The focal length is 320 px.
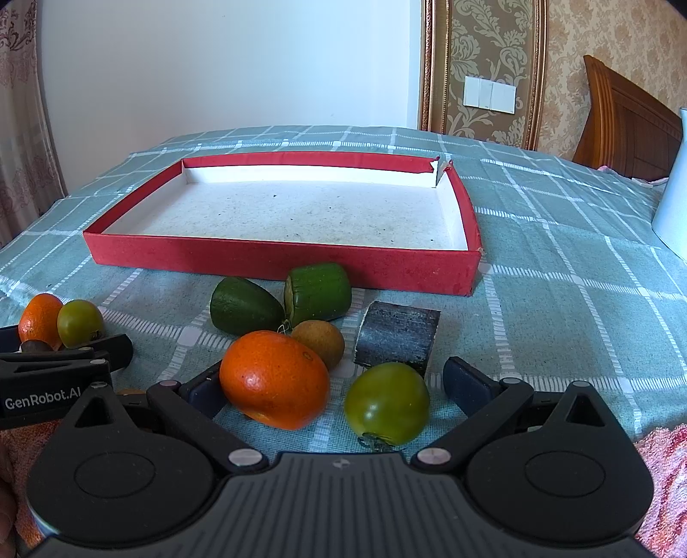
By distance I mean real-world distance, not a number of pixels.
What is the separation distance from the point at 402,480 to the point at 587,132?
123.3 cm

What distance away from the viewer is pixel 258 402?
4.44 inches

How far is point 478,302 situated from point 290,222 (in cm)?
16.9

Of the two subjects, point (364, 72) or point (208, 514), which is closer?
point (208, 514)

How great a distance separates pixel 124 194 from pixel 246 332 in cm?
36.1

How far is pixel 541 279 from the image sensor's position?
0.213 meters

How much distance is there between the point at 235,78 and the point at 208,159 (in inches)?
22.85

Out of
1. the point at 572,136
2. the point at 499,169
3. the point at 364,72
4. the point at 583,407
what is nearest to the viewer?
the point at 583,407

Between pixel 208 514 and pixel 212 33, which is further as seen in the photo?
pixel 212 33

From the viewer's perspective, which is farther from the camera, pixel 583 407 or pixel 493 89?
pixel 493 89

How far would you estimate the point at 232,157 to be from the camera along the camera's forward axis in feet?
1.135

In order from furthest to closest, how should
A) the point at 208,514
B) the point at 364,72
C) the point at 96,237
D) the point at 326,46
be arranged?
the point at 364,72 > the point at 326,46 > the point at 96,237 > the point at 208,514

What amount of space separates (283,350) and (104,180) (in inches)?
22.07

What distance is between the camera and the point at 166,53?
0.634 m

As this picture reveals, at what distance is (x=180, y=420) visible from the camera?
2.62 inches

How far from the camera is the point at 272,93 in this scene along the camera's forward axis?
767mm

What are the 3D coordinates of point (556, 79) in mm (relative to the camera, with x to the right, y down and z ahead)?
(711, -683, 709)

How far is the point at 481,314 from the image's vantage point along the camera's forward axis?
0.186m

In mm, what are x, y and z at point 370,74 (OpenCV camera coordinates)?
(83, -591, 755)

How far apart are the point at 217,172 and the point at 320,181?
0.129 meters

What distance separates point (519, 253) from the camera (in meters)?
0.242

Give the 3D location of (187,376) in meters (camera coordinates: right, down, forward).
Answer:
(-0.080, 0.047, 0.151)

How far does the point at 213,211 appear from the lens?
11.54 inches
